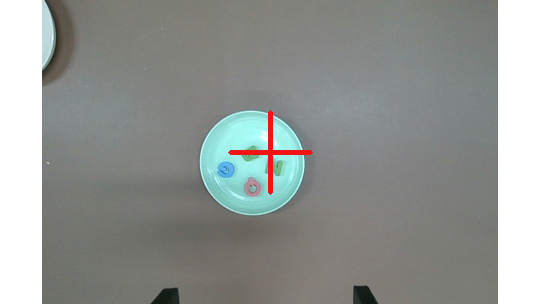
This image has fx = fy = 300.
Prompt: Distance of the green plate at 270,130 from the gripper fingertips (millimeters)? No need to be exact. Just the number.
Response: 439

